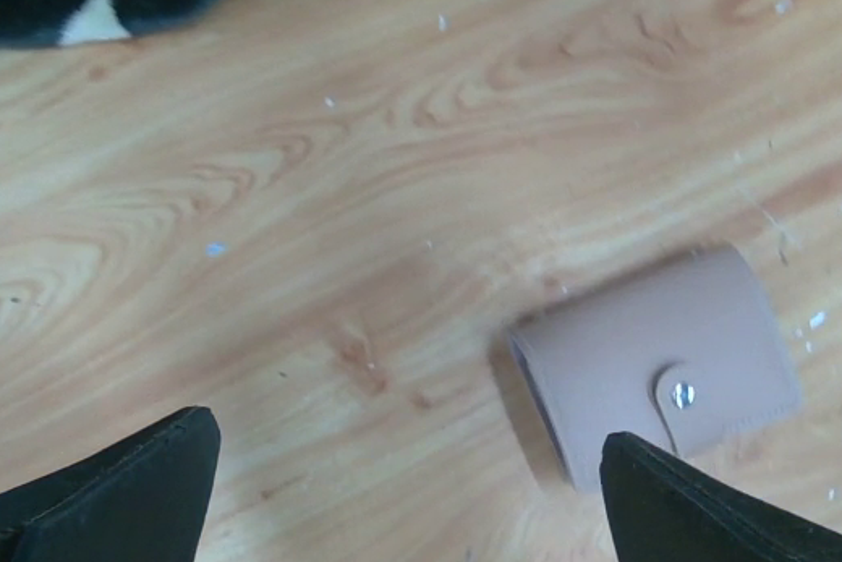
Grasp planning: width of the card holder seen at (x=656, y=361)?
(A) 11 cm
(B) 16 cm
(A)

